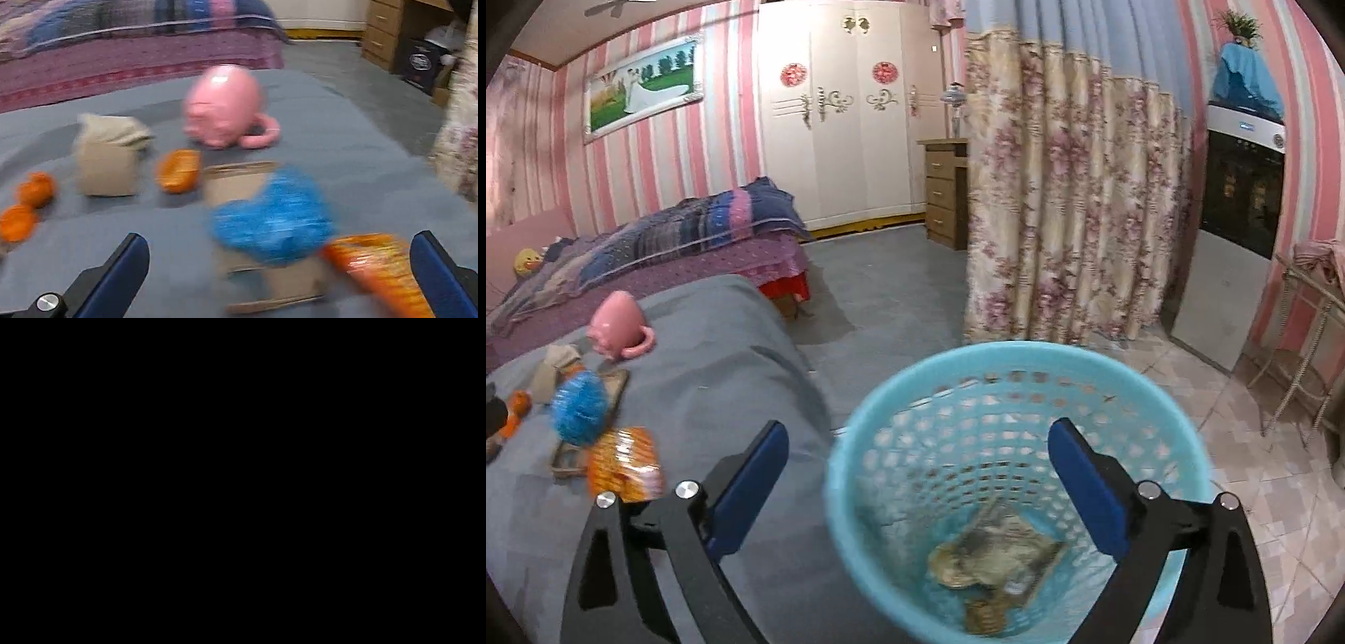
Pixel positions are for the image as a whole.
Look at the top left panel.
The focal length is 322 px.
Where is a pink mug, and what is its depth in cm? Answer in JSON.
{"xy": [225, 113], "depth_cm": 31.9}
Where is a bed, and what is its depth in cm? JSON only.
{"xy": [84, 34], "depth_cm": 96.2}
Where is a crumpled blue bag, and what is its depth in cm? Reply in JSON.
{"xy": [273, 218], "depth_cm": 19.7}
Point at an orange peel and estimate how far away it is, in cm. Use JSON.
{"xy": [178, 169], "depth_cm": 27.7}
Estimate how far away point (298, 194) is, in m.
0.208
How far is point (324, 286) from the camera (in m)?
0.208
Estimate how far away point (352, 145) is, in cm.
35.7
